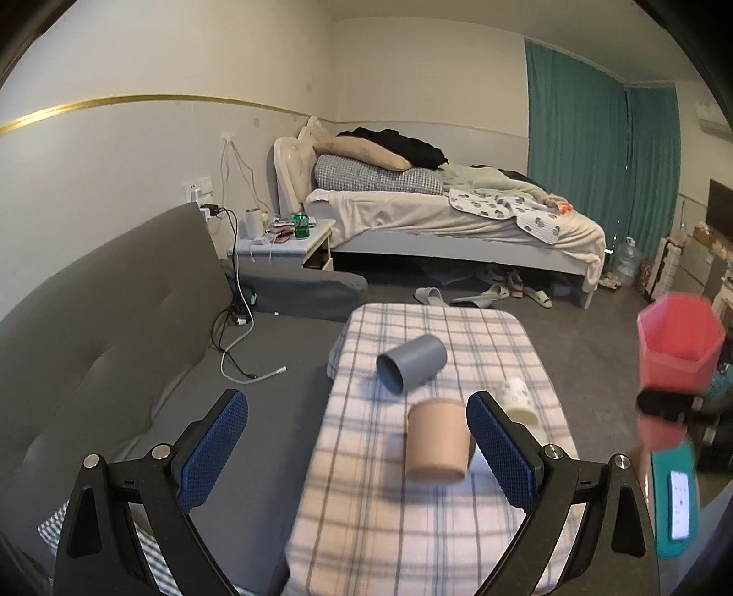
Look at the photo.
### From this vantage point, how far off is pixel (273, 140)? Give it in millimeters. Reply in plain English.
Along the camera's viewing axis, pixel (273, 140) is 1406 mm out.

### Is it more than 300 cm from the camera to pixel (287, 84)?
No

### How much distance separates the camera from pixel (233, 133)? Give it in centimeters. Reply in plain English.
The camera sees pixel (233, 133) at a depth of 104.2 cm.

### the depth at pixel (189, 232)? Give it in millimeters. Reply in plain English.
Along the camera's viewing axis, pixel (189, 232) is 791 mm out.

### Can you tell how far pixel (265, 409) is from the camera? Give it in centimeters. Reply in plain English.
From the viewpoint of this photo, pixel (265, 409) is 65.2 cm away.

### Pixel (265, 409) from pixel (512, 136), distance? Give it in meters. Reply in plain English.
A string stretched from pixel (265, 409) to pixel (512, 136) would measure 3.249 m.

